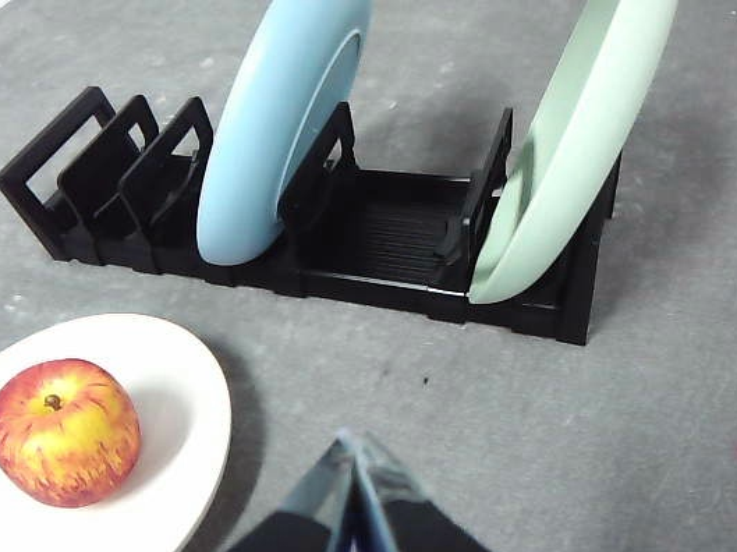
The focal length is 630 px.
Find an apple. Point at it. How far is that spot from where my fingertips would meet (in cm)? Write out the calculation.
Where the fingertips would meet: pixel (354, 453), depth ≈ 13.4 cm
Apple: pixel (60, 424), depth ≈ 30.7 cm
Forward = object depth − fingertip depth = 30.7 − 13.4 = 17.3 cm
Right of the fingertips ≈ -14.3 cm
Down from the fingertips ≈ 1.9 cm
Total distance = √(forward² + right² + down²) = √(17.3² + (-14.3)² + 1.9²) = 22.5 cm
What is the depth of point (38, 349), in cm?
40.8
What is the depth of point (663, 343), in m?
0.344
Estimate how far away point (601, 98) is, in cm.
23.1
